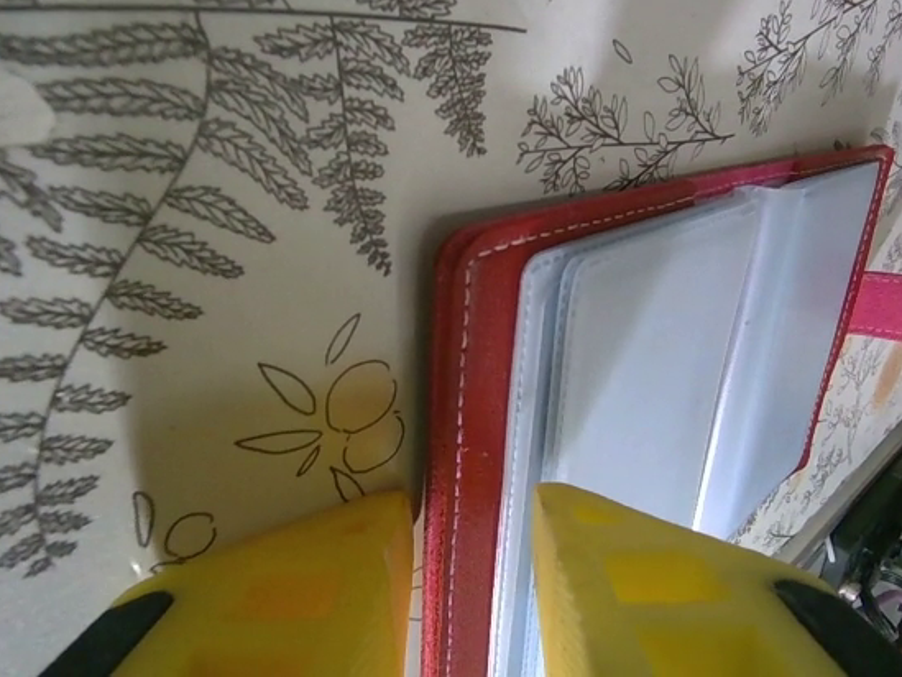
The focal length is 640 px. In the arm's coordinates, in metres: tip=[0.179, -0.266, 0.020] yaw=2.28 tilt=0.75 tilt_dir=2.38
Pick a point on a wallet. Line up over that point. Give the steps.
Wallet: at (472, 383)
Spot straight below the gripper: (473, 517)
Gap right in the picture: about -0.002 m
Gap up in the picture: about 0.024 m
Picture right, in the arm's axes = (cos(yaw), sin(yaw)) = (cos(2.28), sin(2.28)) = (-0.651, 0.759)
Picture up, in the arm's axes = (-sin(yaw), cos(yaw)) = (-0.759, -0.651)
Move = gap right * picture right + gap up * picture up = -0.002 * (-0.651, 0.759) + 0.024 * (-0.759, -0.651) = (-0.017, -0.017) m
Target = tip + move = (0.179, -0.266) + (-0.017, -0.017) = (0.162, -0.283) m
Distance to move = sqrt((-0.017)^2 + (-0.017)^2) = 0.024 m
Lined up to begin with (within 0.02 m)? 0.024 >= 0.02, so no
